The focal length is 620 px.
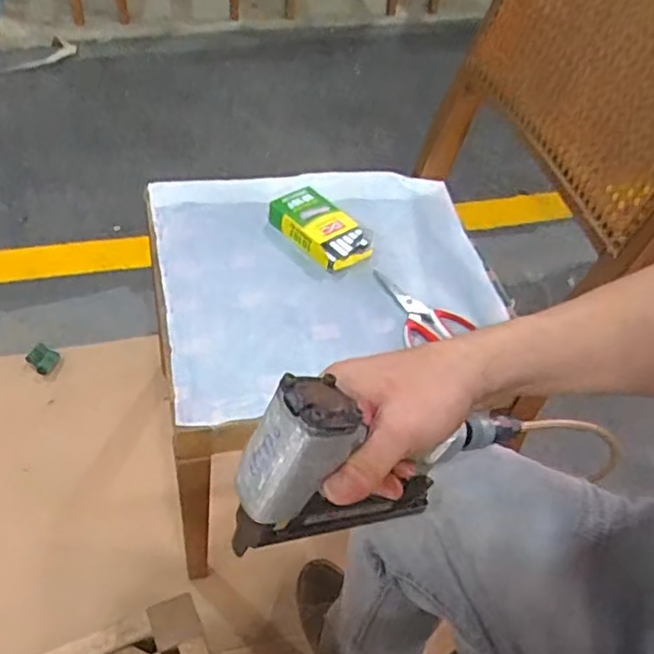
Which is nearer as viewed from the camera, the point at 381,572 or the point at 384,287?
the point at 381,572

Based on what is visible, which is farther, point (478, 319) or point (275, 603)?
point (275, 603)

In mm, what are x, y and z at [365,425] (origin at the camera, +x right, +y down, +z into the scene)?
(24, 63, 397)

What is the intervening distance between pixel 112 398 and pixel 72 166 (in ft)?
2.80

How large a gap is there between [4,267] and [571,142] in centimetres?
121.3

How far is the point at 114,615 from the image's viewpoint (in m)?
0.94

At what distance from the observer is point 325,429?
1.120 feet

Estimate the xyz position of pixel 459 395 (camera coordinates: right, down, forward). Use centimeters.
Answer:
(8.1, 4.3, 39.1)

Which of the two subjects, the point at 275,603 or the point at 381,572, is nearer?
the point at 381,572

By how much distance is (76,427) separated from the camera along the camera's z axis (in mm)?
1112

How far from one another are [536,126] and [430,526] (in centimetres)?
47.7

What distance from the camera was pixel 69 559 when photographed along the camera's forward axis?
0.97 metres

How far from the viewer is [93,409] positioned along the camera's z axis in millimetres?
1124

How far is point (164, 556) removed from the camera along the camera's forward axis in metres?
1.00

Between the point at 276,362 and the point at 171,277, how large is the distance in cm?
19.4

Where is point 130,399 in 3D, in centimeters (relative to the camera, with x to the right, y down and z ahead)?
(-36.3, 13.4, 111.9)

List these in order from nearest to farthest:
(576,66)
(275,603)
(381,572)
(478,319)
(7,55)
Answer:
(381,572)
(576,66)
(478,319)
(275,603)
(7,55)

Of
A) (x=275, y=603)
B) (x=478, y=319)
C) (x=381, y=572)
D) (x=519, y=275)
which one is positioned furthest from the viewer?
(x=519, y=275)

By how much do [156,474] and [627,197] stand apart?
82.0 cm

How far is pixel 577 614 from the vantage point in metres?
0.46

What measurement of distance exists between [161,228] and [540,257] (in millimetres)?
1055

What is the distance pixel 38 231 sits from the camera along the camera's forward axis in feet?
5.11

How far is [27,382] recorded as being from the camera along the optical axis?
117.2 centimetres
